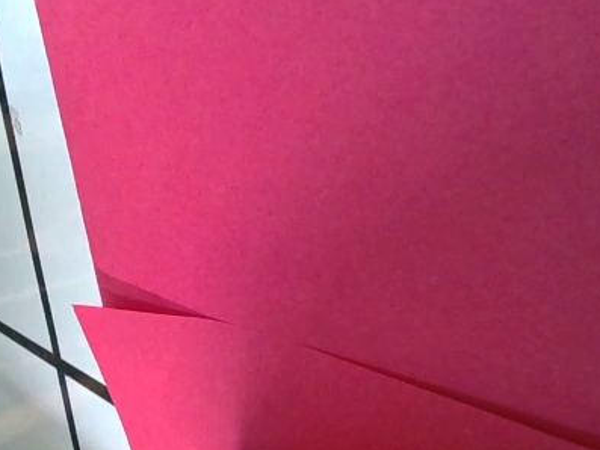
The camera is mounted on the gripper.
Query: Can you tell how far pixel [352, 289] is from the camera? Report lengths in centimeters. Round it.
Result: 7 centimeters
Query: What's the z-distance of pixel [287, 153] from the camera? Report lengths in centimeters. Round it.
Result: 7 centimeters
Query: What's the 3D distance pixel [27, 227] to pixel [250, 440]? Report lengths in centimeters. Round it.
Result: 7 centimeters
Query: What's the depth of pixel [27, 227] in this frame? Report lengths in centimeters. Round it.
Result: 12 centimeters
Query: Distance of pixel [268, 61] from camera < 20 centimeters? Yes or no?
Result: yes
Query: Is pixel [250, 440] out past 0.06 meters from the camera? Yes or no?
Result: yes
